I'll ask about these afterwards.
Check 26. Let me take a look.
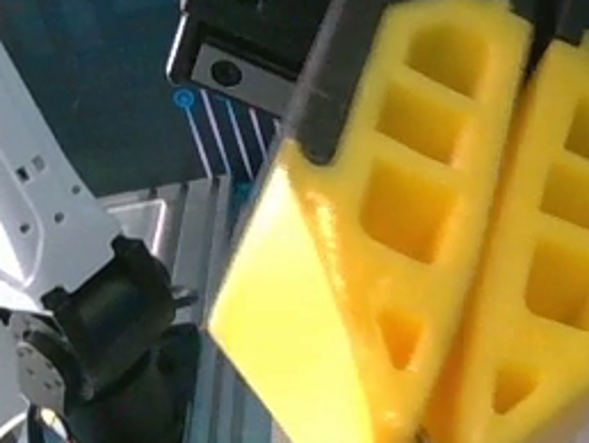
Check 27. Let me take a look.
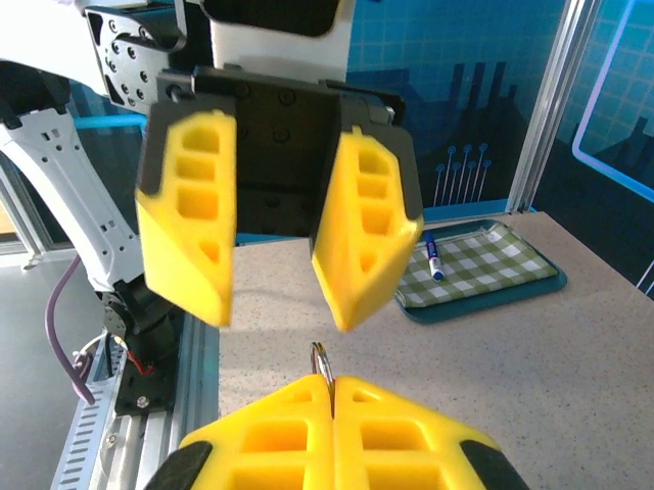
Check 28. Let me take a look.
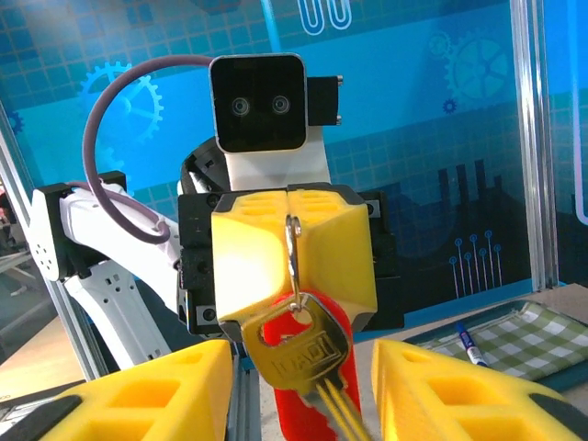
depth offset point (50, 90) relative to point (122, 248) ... 30.5 cm
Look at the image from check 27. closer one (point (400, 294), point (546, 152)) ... point (400, 294)
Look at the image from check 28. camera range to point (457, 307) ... 82.8 cm
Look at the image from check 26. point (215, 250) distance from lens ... 75.6 cm
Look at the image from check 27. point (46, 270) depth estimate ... 72.0 cm
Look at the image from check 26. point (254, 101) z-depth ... 17.0 cm
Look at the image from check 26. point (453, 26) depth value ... 11.2 cm
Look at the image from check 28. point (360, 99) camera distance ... 71.6 cm
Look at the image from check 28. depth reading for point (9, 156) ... 64.3 cm
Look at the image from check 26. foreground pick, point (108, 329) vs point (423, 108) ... point (423, 108)
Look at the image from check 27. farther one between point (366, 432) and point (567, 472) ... point (567, 472)
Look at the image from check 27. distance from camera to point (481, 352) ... 56.9 cm
